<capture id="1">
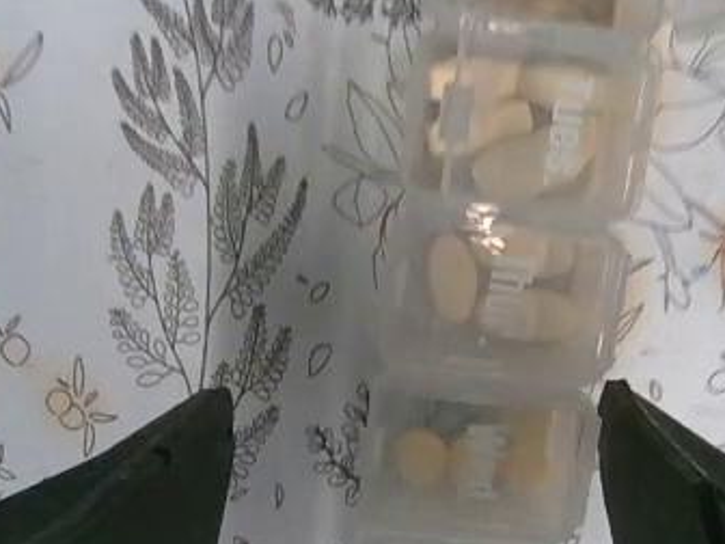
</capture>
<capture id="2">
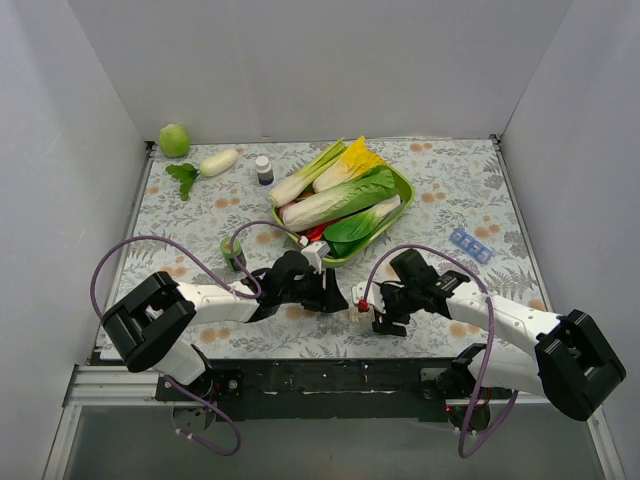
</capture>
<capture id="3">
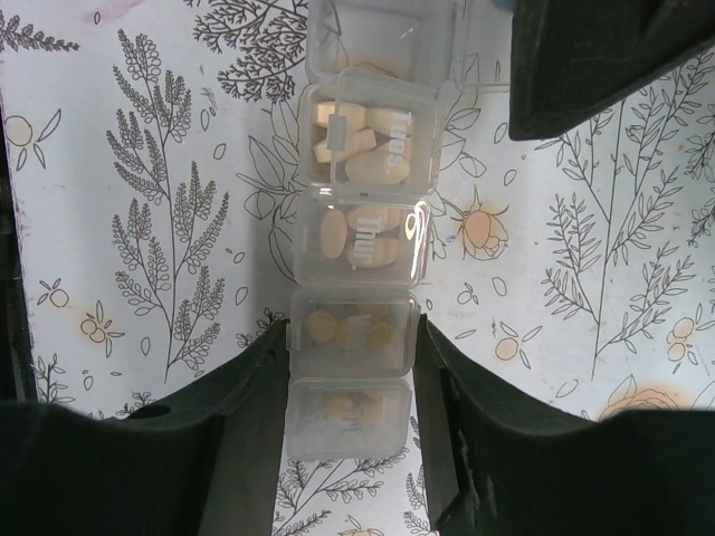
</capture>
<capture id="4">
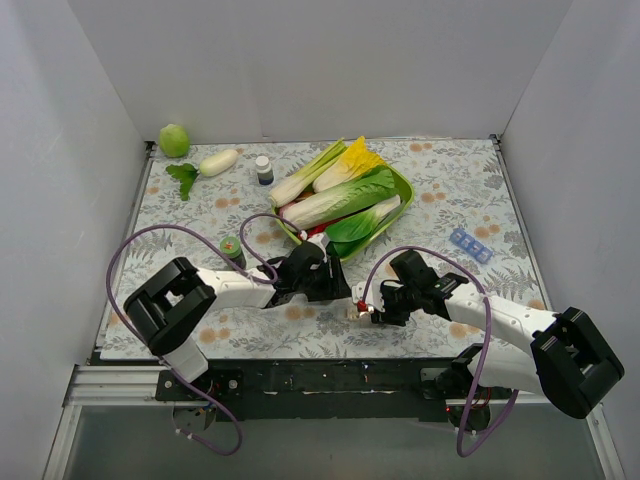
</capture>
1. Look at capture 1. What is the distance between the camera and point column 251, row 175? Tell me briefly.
It's 0.159 m away.
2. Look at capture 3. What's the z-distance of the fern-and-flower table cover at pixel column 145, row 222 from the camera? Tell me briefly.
It's about 0.140 m away.
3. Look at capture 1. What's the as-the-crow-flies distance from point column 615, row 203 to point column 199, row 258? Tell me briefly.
~0.079 m
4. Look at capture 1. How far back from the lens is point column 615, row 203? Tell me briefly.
0.158 m or so.
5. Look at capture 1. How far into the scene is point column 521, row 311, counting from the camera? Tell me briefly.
0.158 m or so.
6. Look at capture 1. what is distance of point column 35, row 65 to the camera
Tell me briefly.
Around 0.157 m.
